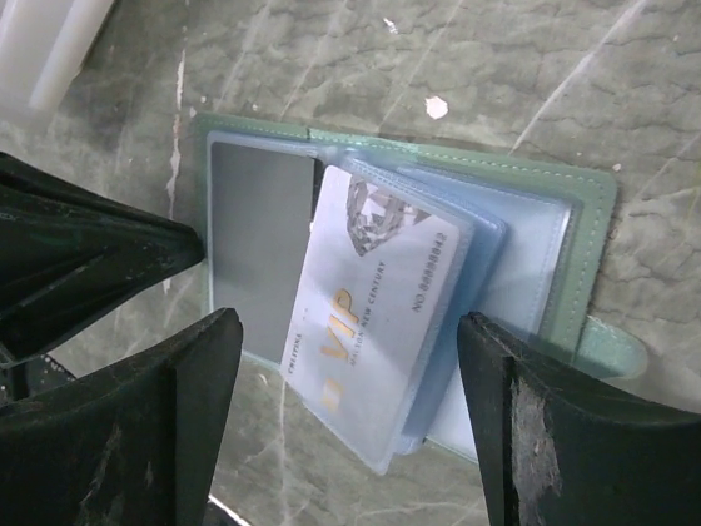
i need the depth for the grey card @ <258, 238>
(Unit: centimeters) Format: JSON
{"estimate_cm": 20.6}
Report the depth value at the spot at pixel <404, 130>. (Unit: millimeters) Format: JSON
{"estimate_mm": 159}
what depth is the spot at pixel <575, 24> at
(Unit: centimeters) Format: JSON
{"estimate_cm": 12.6}
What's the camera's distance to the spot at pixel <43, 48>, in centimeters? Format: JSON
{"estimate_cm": 19.7}
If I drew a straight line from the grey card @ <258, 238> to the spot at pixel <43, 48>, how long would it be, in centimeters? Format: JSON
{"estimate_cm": 11.3}
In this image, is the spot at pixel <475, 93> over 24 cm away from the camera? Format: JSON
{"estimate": false}
